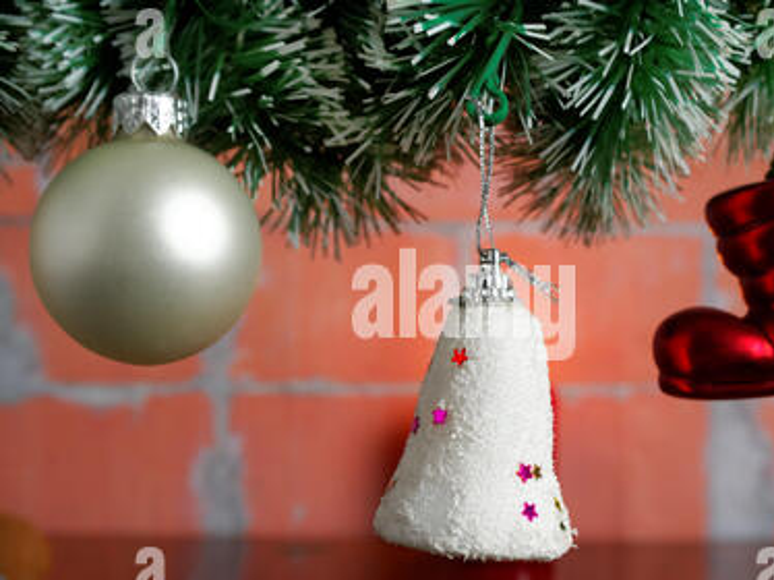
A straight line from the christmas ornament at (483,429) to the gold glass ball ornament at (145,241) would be 11.2 cm long.
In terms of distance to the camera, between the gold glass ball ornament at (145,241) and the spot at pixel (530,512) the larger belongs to the spot at pixel (530,512).
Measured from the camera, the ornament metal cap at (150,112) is 33.9 cm away.
